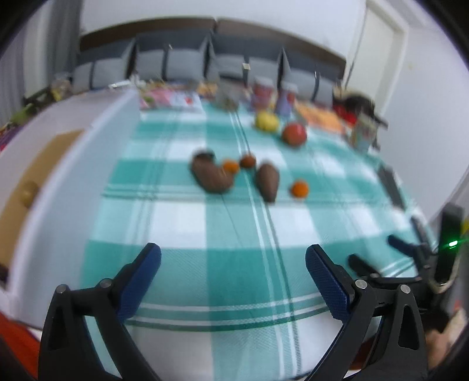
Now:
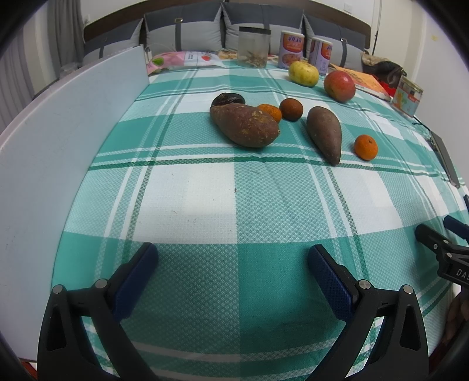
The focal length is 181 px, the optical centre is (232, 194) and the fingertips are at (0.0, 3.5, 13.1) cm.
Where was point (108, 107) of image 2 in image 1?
[115, 147]
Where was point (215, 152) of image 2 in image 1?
[193, 193]
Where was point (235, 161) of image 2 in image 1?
[205, 200]
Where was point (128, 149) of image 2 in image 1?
[132, 184]
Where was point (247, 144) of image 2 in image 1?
[213, 190]
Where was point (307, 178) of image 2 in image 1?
[249, 212]
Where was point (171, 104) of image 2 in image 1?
[160, 148]
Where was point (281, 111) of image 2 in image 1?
[240, 163]
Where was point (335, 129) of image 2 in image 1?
[274, 180]
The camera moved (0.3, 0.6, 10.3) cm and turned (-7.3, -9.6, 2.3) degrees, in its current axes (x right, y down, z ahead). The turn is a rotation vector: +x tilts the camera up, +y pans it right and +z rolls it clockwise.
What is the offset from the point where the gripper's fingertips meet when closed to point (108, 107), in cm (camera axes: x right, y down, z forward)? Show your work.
Same point in image 1: (115, 147)
Lens distortion: too large to triangulate
Estimated depth ≈ 18.6 cm
Right of the camera ≈ -17.1 cm
Down from the camera ≈ -12.0 cm
Offset = (right, down, depth) - fingertips = (-17.1, -12.0, 18.6) - (0.0, 3.5, 13.1) = (-17.1, -15.5, 5.5) cm
If I closed now, would that point be between the fingertips? no
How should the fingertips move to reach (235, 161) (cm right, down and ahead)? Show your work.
Same point in image 1: (205, 200)
Lens distortion: too large to triangulate
Estimated depth ≈ 16.2 cm
Right of the camera = (x - centre x) * depth / focal length = (235 - 232) * 16.2 / 181 = 0.3 cm
Down from the camera = (y - centre y) * depth / focal length = (161 - 194) * 16.2 / 181 = -3.0 cm
Offset = (right, down, depth) - fingertips = (0.3, -3.0, 16.2) - (0.0, 3.5, 13.1) = (0.3, -6.5, 3.1) cm
If I closed now, would that point be between the fingertips? no
